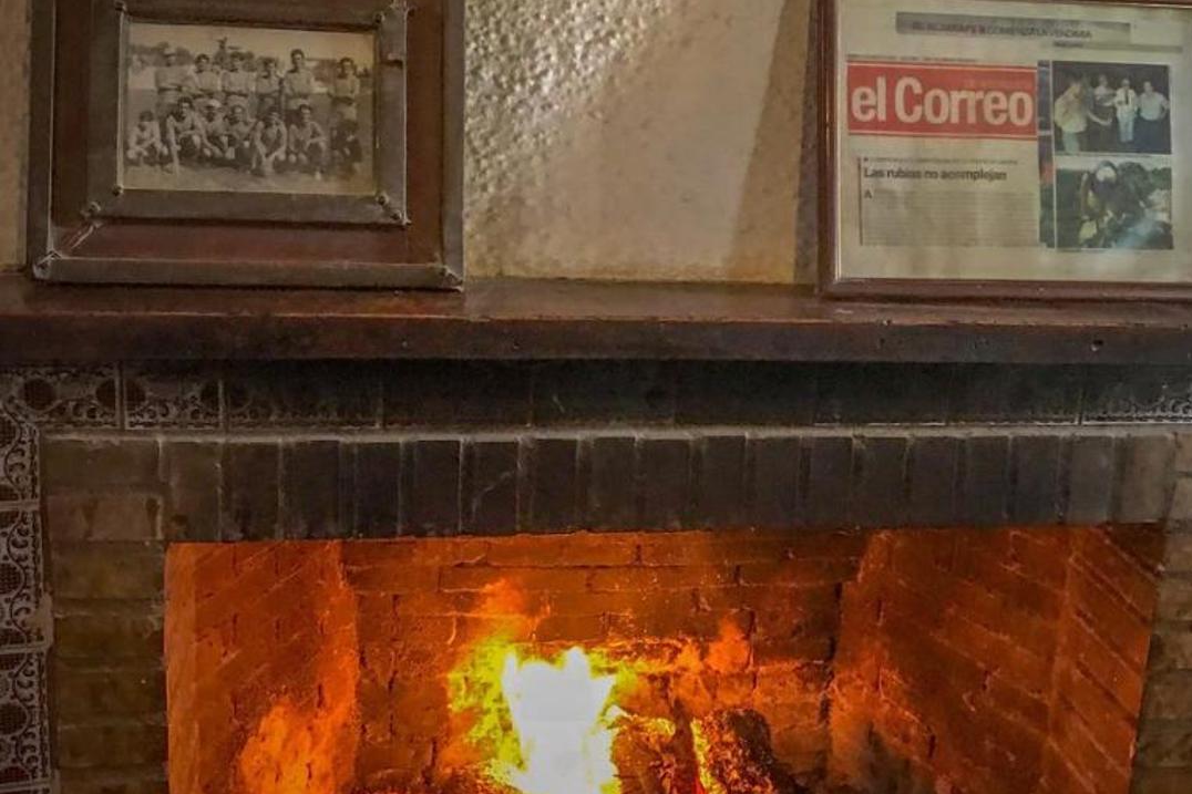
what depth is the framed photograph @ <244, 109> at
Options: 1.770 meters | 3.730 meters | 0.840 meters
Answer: 1.770 meters
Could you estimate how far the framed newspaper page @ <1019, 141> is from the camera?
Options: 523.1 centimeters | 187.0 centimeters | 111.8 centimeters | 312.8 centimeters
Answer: 187.0 centimeters
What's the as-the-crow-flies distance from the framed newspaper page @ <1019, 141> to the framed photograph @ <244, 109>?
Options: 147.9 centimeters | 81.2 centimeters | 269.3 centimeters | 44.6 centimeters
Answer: 81.2 centimeters
